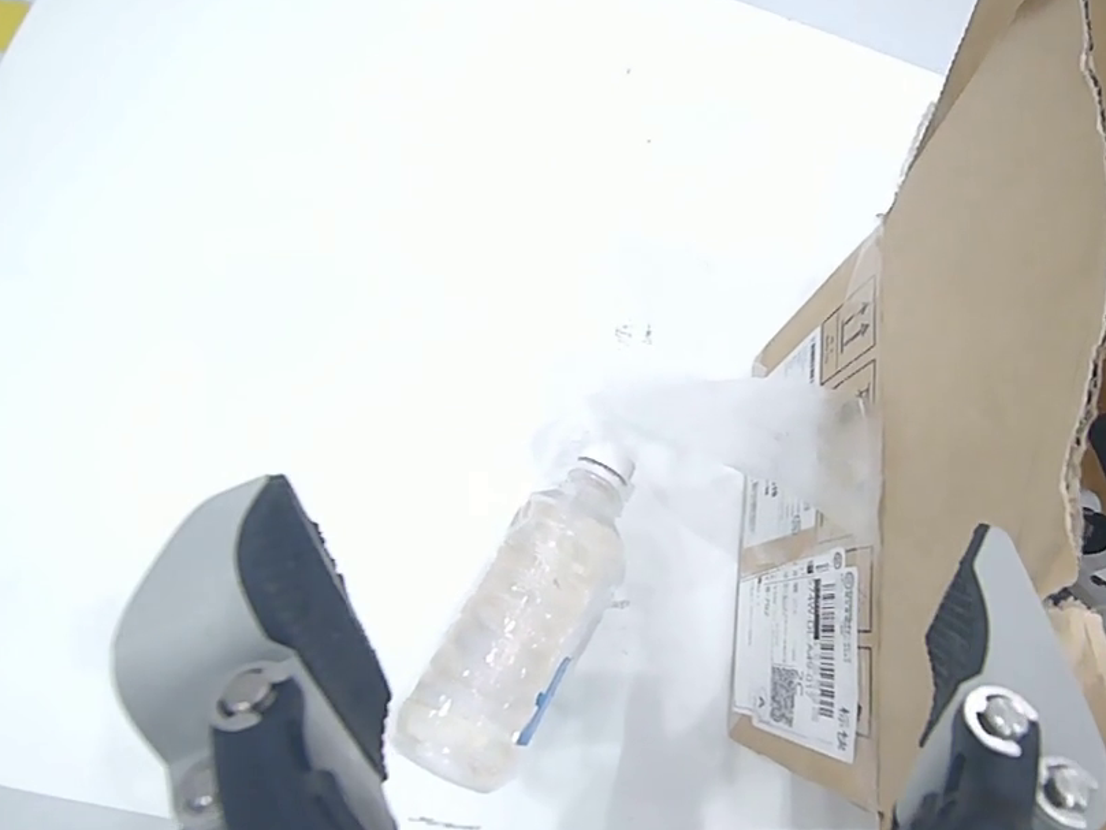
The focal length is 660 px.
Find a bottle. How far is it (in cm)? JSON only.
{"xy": [550, 581], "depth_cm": 32.8}
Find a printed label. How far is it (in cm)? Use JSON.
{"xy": [800, 611], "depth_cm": 29.3}
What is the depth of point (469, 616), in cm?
33.1
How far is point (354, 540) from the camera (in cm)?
35.4
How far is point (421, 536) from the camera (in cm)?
36.2
